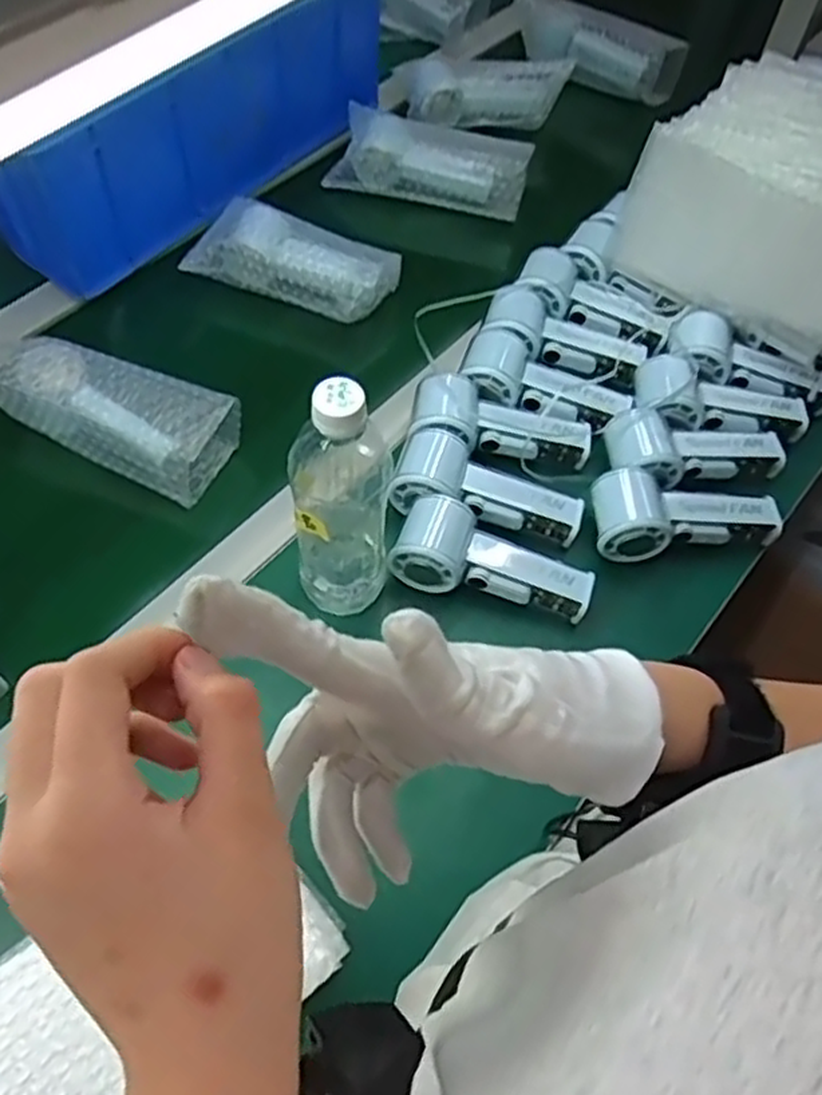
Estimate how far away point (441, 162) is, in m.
0.84
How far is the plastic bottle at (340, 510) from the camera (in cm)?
54.1
